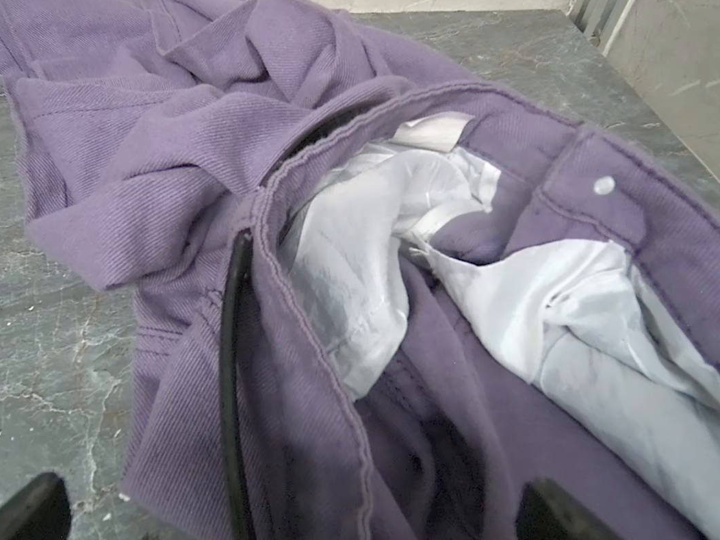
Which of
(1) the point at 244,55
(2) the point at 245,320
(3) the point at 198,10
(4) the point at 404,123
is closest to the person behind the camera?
(2) the point at 245,320

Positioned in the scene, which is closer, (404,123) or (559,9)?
(404,123)

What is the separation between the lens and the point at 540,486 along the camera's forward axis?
0.326 ft

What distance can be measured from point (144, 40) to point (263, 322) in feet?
0.853

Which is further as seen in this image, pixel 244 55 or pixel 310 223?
pixel 244 55

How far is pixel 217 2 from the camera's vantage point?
31.7cm

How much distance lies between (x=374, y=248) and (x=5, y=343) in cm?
16.0

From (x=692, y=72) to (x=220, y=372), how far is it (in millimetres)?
408

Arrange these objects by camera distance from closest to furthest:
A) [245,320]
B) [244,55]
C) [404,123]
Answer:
[245,320]
[404,123]
[244,55]

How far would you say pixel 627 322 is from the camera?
0.181m

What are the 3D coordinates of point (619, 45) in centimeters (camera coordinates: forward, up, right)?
(42.1, 18.5, 22.3)

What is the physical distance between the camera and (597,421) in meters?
0.178

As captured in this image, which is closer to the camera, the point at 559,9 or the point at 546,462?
the point at 546,462

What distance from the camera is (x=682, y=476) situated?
16.3cm

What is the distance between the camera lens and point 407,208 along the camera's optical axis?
191 mm

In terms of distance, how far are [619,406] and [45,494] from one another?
0.174 m

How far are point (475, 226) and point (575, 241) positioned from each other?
0.038 meters

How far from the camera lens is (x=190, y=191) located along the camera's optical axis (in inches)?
6.25

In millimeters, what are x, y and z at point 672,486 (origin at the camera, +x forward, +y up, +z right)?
(164, -62, 97)

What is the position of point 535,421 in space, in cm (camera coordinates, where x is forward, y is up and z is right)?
(17.9, -5.0, 6.1)

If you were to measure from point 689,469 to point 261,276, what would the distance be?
146 mm

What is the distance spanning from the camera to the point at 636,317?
182 mm

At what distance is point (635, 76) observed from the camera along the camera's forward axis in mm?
414
